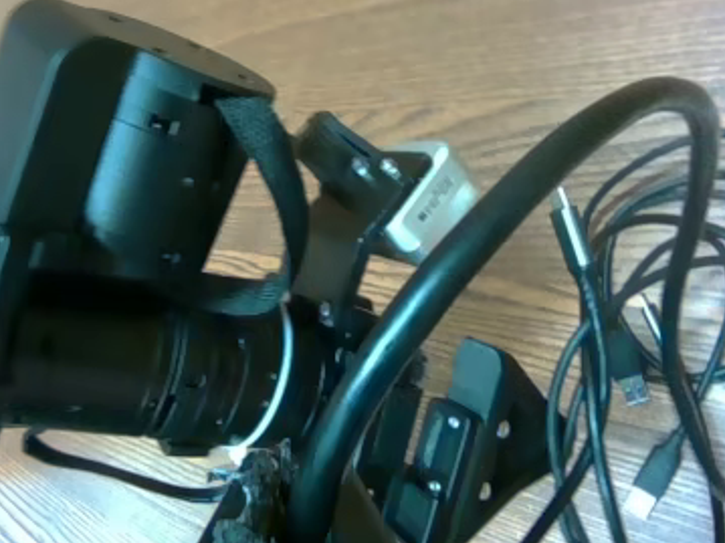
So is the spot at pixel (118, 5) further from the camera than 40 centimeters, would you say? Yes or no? yes
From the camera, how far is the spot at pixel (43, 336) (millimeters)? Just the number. 174
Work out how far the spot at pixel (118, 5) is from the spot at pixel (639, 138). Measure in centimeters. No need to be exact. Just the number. 65
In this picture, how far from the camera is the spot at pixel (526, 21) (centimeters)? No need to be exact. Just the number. 45
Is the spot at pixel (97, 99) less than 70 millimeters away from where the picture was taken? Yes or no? no
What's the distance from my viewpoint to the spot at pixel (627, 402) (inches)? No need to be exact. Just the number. 15
